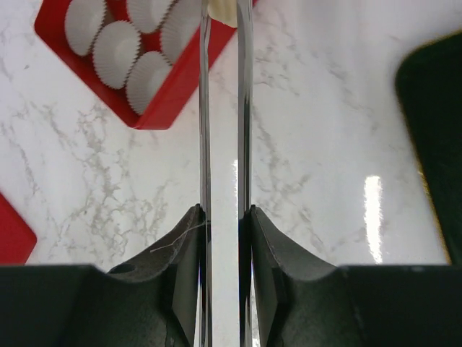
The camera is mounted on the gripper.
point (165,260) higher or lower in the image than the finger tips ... lower
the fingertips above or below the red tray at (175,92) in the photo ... below
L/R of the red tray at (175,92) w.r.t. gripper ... left
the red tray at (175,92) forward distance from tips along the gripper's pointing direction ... 19.2cm
